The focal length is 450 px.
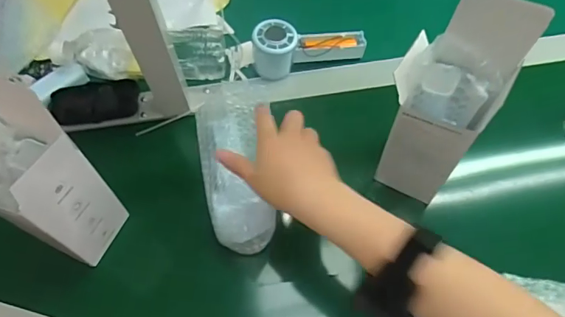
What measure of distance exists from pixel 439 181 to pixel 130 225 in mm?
355

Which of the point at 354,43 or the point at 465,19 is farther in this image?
the point at 354,43

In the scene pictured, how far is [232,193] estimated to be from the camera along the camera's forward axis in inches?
18.15

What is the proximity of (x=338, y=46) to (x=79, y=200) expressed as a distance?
0.367m

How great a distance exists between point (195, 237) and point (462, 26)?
1.165 feet

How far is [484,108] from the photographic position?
0.400 meters

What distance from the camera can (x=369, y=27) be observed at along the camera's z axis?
0.722 meters

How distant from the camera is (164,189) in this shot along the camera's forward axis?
20.76 inches

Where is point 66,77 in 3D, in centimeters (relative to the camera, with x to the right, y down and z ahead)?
(-28.9, -10.8, 59.4)

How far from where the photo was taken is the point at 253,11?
67.2cm

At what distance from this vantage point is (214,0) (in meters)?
0.674

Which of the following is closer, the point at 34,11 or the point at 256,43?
the point at 256,43

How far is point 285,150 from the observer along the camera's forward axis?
1.302 feet

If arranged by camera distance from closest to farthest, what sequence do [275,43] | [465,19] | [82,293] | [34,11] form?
[465,19]
[82,293]
[275,43]
[34,11]

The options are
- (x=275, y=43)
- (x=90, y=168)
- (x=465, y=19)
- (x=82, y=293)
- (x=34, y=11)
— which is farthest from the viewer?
(x=34, y=11)

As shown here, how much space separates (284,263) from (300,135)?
7.23 inches

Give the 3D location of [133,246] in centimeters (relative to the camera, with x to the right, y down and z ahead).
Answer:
(-17.4, 10.2, 51.7)

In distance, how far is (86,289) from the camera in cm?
50.0

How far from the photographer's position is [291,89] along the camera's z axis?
0.592 m

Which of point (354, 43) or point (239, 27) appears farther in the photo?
point (239, 27)

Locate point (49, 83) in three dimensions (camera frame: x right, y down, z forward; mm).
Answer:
(-306, -99, 586)

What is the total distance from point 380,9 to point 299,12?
0.436 ft

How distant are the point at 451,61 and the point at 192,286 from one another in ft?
1.190
